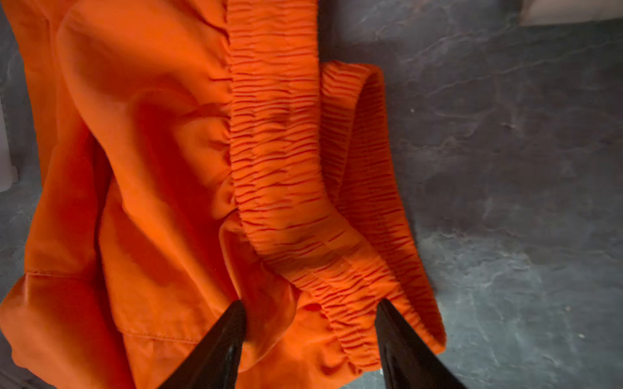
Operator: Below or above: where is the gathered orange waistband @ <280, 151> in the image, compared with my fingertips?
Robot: Above
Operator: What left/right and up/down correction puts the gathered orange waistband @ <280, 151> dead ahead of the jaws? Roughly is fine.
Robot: Left by 1 centimetre and up by 6 centimetres
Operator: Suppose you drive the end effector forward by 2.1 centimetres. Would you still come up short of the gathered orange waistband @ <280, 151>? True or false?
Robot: True
